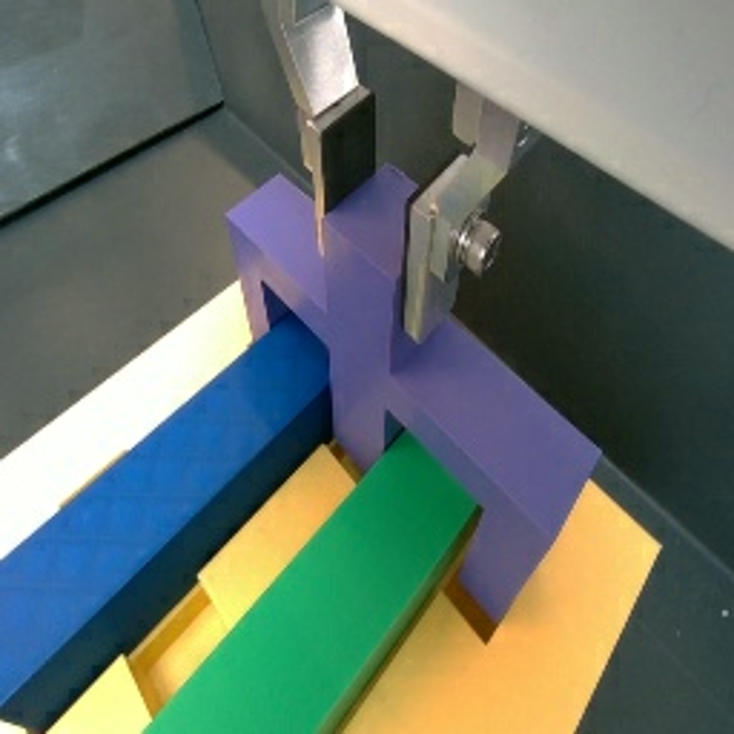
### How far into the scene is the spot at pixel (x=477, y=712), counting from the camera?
6.3 in, roughly.

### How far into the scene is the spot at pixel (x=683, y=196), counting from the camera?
2.4 in, roughly.

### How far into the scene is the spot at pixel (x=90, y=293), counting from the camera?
13.1 in, roughly.

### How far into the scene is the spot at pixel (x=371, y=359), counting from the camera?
6.2 in, roughly.

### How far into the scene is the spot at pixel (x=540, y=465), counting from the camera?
5.5 in, roughly.

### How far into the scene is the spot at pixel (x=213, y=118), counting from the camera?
17.7 in, roughly.

